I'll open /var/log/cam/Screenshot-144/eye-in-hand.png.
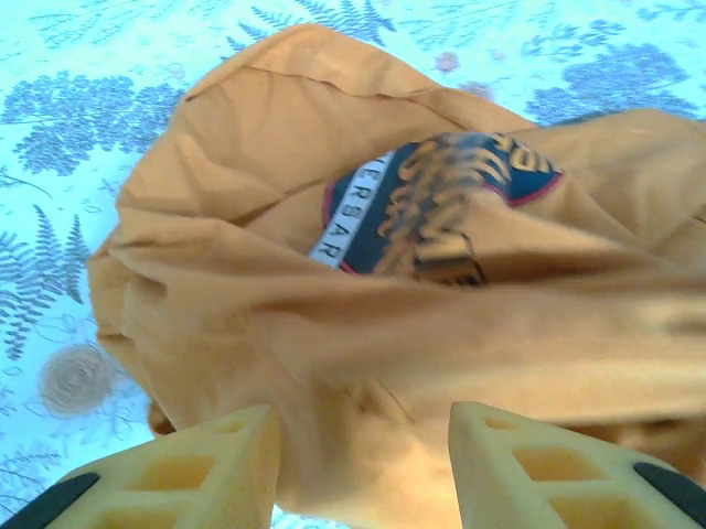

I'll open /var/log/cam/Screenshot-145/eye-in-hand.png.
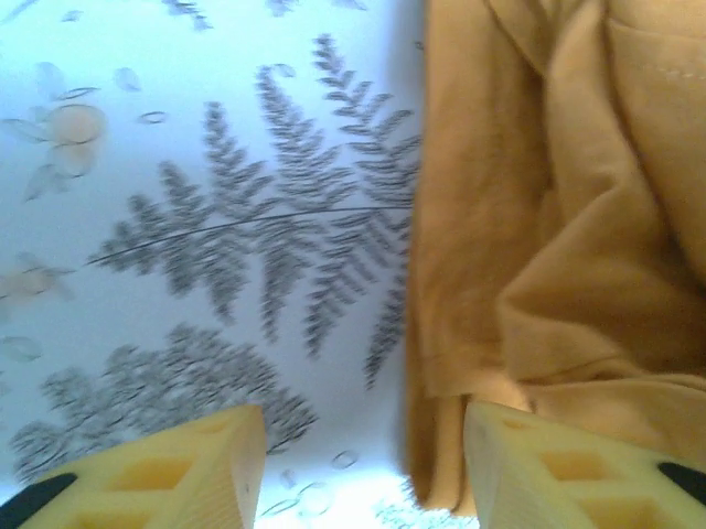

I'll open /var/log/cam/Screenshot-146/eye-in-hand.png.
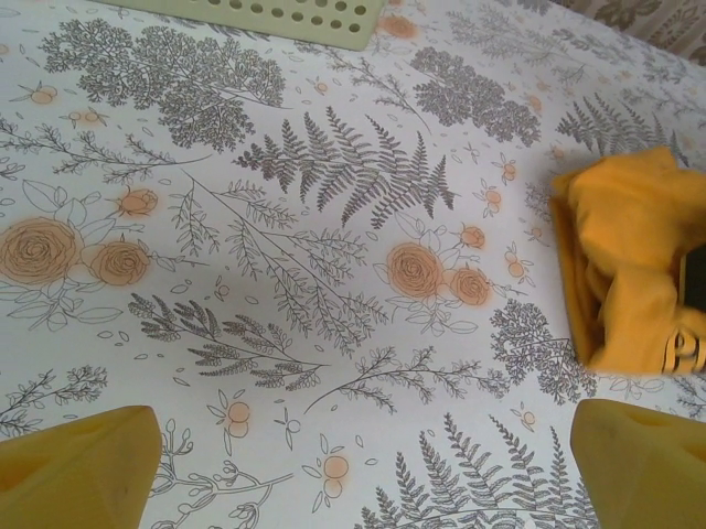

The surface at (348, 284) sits 26.8 cm from the camera.
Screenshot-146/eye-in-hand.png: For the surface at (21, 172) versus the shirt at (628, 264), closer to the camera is the surface at (21, 172).
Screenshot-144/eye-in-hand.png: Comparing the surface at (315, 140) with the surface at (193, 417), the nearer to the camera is the surface at (193, 417).
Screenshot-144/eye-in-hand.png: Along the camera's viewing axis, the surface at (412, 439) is 12.7 cm out.
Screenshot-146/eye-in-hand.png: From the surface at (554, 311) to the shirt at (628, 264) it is 5.6 cm.
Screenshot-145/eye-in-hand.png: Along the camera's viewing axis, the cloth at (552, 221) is 11.3 cm out.
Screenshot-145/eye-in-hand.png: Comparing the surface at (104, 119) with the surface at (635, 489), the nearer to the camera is the surface at (635, 489).
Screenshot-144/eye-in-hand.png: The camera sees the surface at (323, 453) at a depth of 13.5 cm.
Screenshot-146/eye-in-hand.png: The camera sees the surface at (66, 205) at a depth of 23.9 cm.
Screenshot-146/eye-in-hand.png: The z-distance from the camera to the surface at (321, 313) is 25.5 cm.
